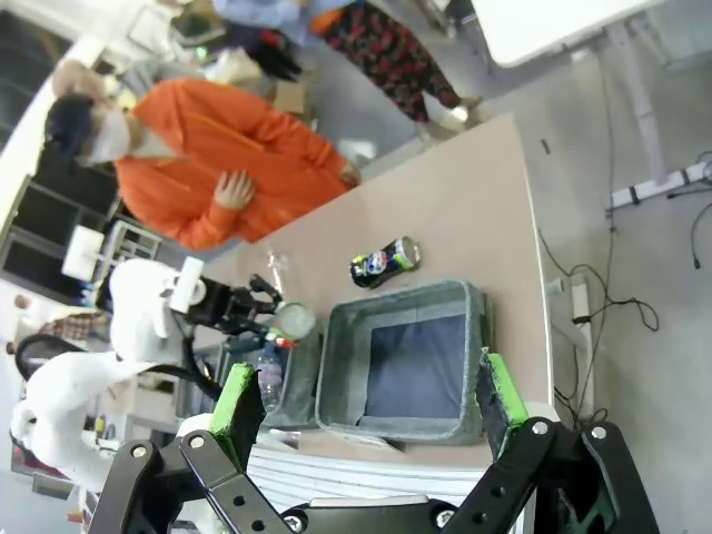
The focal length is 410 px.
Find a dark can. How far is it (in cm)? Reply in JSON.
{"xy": [372, 269], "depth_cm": 74.8}
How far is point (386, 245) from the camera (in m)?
0.811
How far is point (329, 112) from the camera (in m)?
3.037
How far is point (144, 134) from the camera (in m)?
0.921
